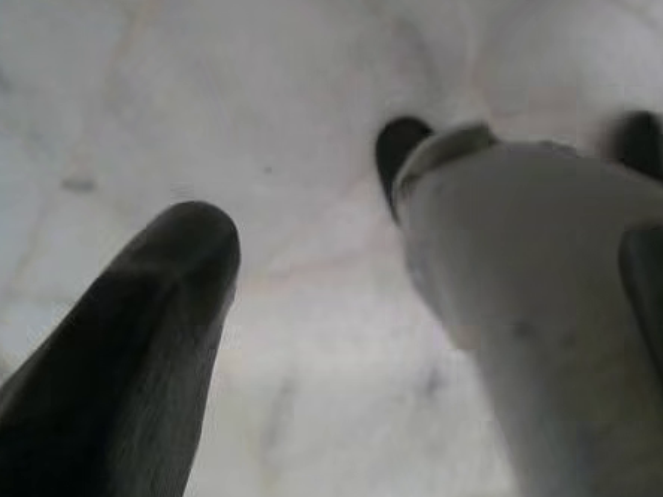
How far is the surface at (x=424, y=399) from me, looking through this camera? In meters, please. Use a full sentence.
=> The distance from the camera to the surface at (x=424, y=399) is 0.626 m.
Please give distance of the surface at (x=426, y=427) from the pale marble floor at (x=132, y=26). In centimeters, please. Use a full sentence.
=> Taking depth into account, the surface at (x=426, y=427) and the pale marble floor at (x=132, y=26) are 49.0 cm apart.
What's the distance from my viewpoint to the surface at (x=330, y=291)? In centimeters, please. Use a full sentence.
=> Along the camera's viewing axis, the surface at (x=330, y=291) is 60.7 cm out.
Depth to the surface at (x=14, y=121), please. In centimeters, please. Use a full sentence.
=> The surface at (x=14, y=121) lies at roughly 59.7 cm from the camera.
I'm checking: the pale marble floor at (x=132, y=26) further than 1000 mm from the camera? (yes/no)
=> no
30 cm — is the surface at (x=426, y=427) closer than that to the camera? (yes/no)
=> no
